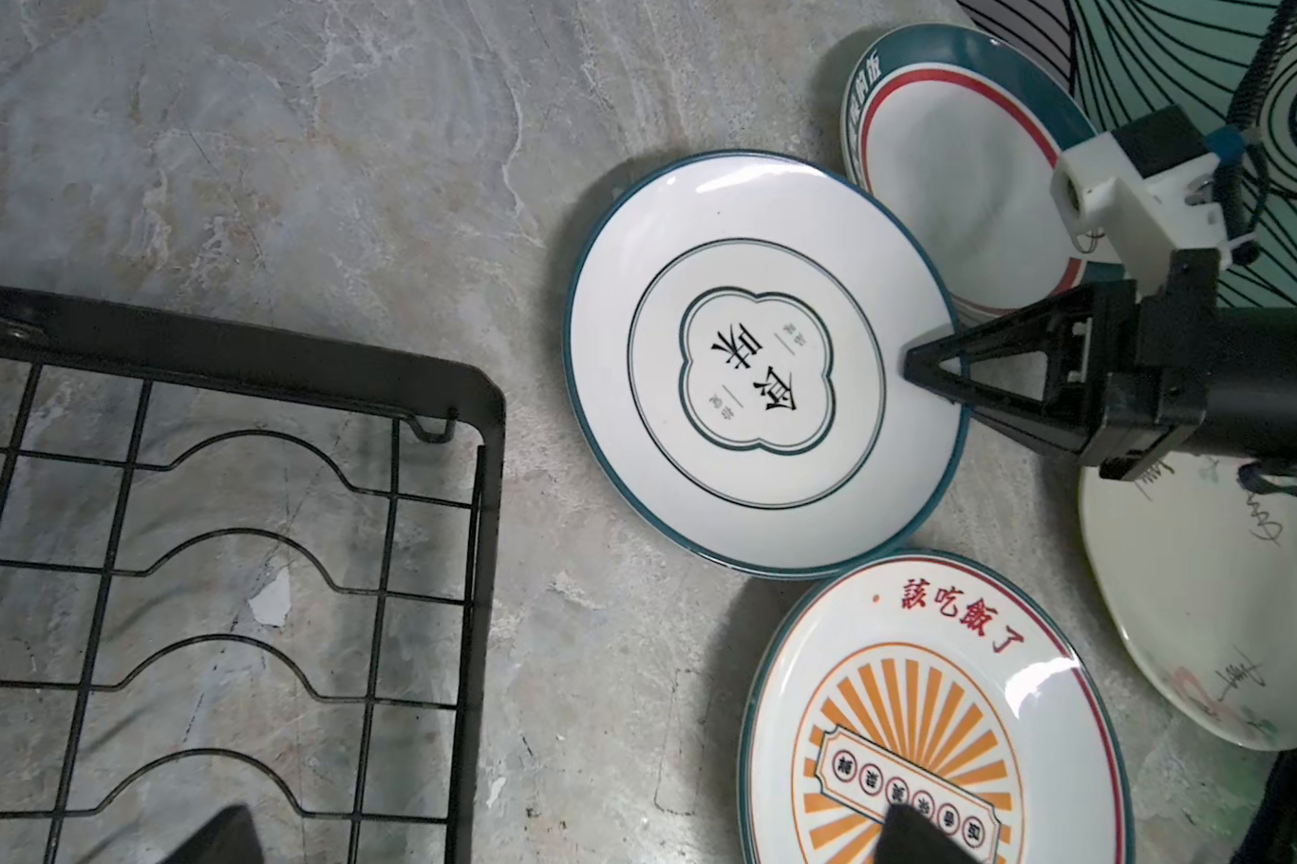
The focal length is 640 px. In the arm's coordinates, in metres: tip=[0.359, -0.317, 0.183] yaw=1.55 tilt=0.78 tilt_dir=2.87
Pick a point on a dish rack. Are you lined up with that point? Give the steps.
Dish rack: at (1, 491)
Spot straight below the gripper: (483, 737)
Offset right in the picture: about -0.163 m
Offset up in the picture: about 0.075 m
Picture right, in the arm's axes = (cos(yaw), sin(yaw)) = (cos(1.55), sin(1.55)) = (0.021, 1.000)
Picture up, in the arm's axes = (-sin(yaw), cos(yaw)) = (-1.000, 0.021)
Move = offset right * picture right + offset up * picture up = -0.163 * (0.021, 1.000) + 0.075 * (-1.000, 0.021) = (-0.078, -0.161) m
Target = tip + move = (0.359, -0.317) + (-0.078, -0.161) = (0.281, -0.478) m
Distance to move = sqrt((-0.078)^2 + (-0.161)^2) = 0.179 m
Lined up (within 0.02 m)? 0.179 >= 0.02, so no
